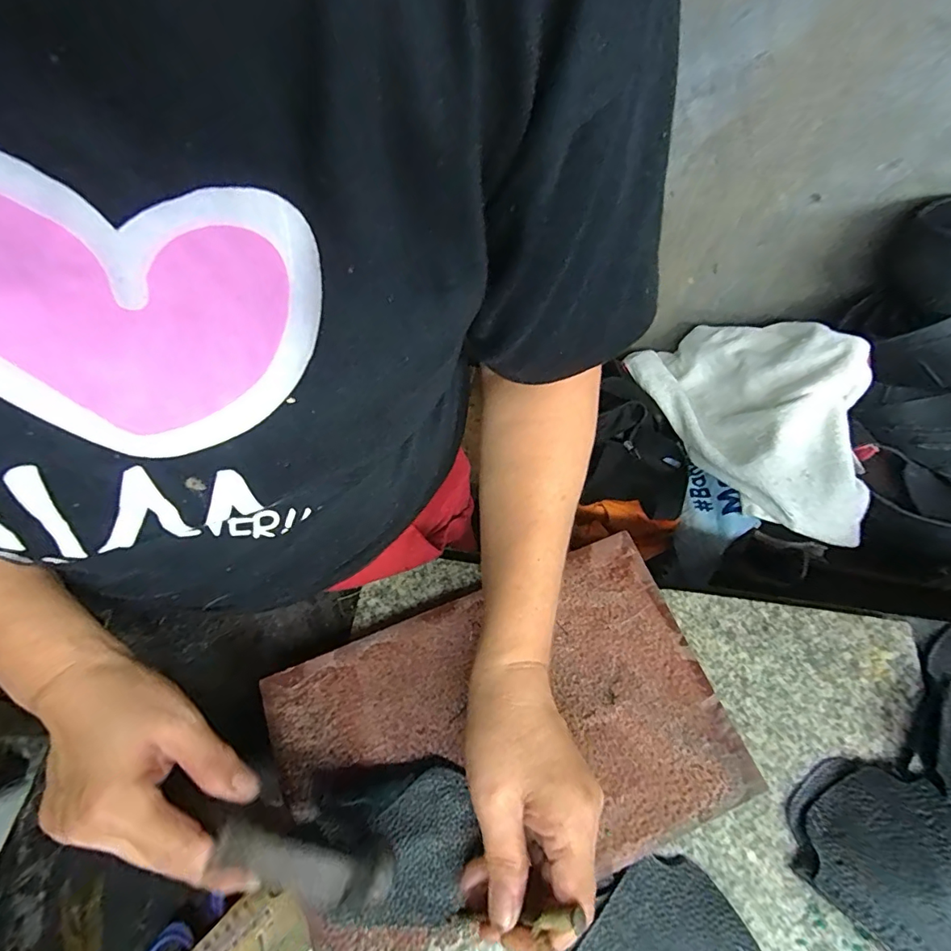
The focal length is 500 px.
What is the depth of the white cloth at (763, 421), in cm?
61.6
